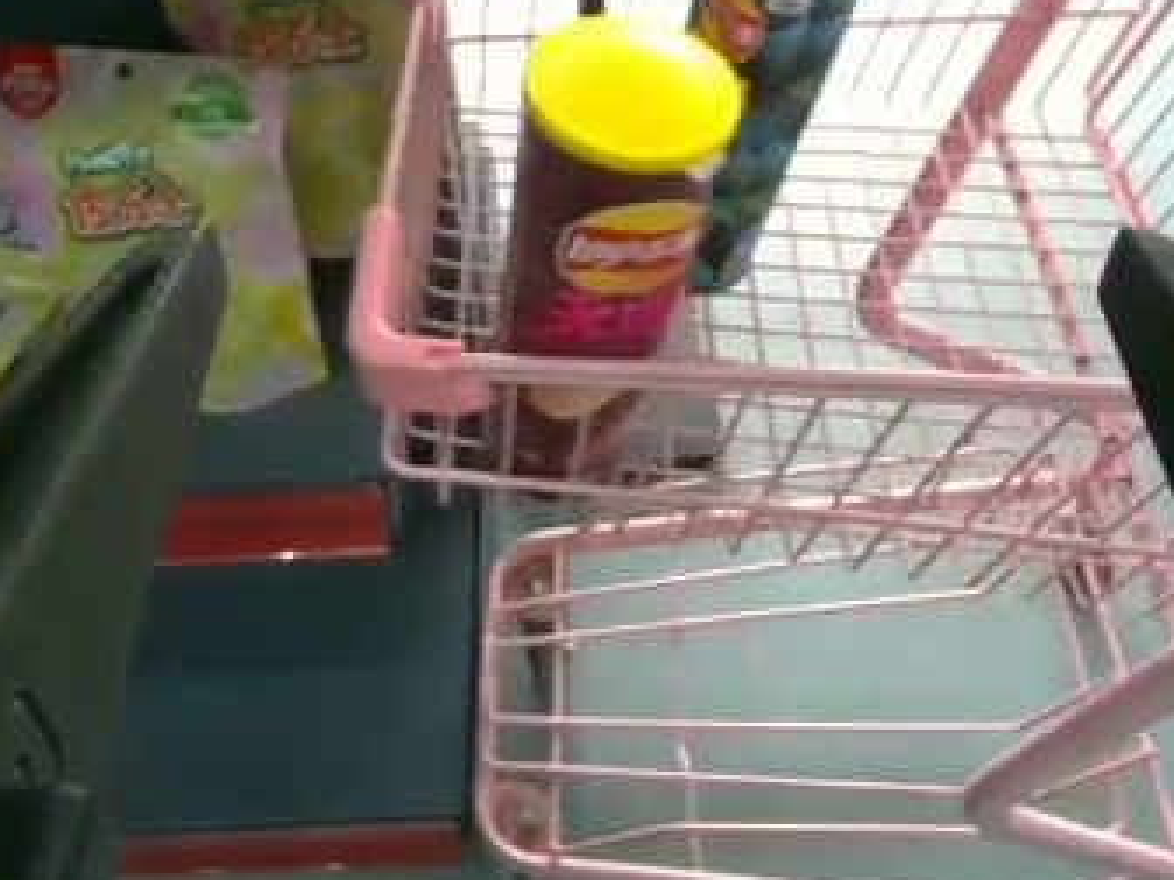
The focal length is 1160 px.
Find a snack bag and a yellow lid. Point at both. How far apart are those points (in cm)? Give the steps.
Snack bag: pixel (120, 137), depth ≈ 56.7 cm
Yellow lid: pixel (630, 89), depth ≈ 35.5 cm
Gap across the image ≈ 23.9 cm
Depth gap = 56.7 - 35.5 = 21.2 cm
Straight-line distance = sqrt(gap across the image^2 + depth gap^2) = sqrt(23.9^2 + 21.2^2) = 31.9 cm
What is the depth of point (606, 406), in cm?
44.2
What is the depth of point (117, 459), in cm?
9.4
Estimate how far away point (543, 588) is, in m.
1.032
